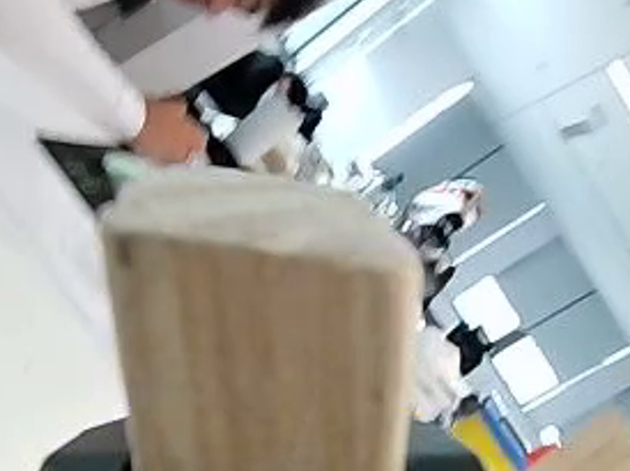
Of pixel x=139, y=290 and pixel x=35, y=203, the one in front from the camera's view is pixel x=139, y=290.
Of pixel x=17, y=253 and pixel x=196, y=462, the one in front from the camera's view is pixel x=196, y=462.
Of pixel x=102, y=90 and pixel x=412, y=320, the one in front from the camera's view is pixel x=412, y=320.
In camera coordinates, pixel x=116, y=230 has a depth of 56 mm.
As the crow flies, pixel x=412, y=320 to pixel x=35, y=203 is 599 mm.
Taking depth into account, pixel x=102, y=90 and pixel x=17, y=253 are 443 mm apart.
